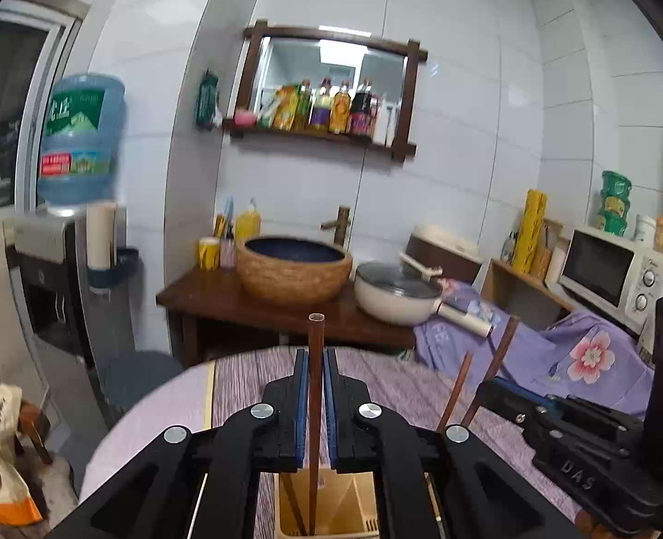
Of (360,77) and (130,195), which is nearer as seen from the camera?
(130,195)

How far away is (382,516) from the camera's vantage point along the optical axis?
0.04 meters

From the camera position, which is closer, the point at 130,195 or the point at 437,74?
the point at 130,195

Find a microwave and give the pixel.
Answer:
(615, 274)

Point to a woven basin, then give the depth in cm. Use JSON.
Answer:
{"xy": [293, 269], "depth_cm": 74.9}

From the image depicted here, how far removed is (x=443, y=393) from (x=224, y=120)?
1171mm

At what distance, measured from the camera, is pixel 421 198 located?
3.674 ft

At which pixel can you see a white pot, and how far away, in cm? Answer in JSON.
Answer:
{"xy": [395, 300], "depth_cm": 76.0}

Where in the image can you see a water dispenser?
(81, 140)

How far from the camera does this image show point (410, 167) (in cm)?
108.3

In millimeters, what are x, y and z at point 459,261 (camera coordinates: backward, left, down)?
(-939, -460, -34)

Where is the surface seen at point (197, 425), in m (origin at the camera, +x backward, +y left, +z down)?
(-0.348, 0.203, 0.238)

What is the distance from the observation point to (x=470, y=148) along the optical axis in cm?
105.2

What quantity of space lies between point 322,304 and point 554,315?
89.1 cm

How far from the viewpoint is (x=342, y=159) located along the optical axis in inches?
42.22

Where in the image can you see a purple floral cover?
(588, 351)

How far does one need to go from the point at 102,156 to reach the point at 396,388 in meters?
0.97

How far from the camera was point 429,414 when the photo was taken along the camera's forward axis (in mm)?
466

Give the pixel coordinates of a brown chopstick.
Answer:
(316, 416)

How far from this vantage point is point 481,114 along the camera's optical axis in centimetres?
100.1

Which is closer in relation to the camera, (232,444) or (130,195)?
(232,444)

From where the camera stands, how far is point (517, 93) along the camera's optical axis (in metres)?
0.95

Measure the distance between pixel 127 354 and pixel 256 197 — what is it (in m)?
0.80
